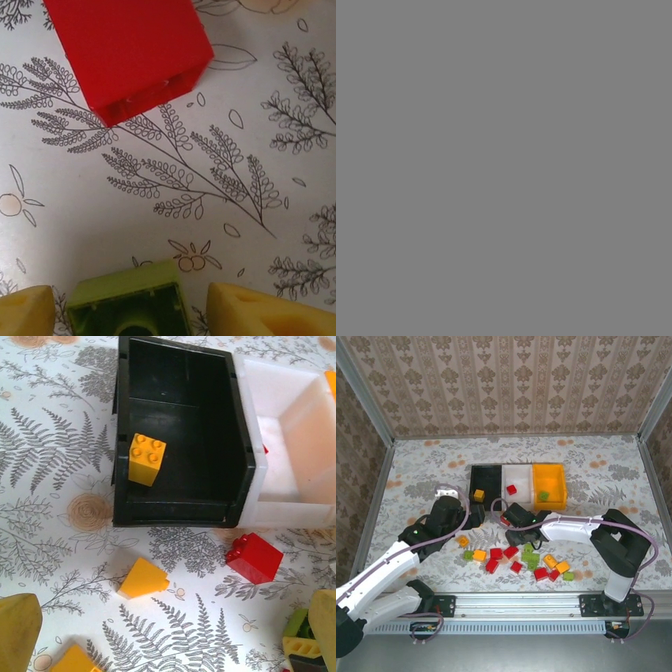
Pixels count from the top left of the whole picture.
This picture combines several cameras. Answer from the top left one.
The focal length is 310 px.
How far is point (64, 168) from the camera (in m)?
0.105
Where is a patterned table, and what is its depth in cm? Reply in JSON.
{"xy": [70, 221], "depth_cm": 10.5}
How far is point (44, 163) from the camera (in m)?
0.105
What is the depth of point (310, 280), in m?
0.102
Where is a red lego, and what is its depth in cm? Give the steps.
Location: (125, 46)
Edge pixels: (68, 62), (193, 7)
Size in pixels = √((193 − 68)² + (62 − 7)²) = 137 px
True size ≈ 3.1 cm
Depth = focal length × true size ÷ size in pixels = 310 × 3.1 ÷ 137 = 7.0 cm
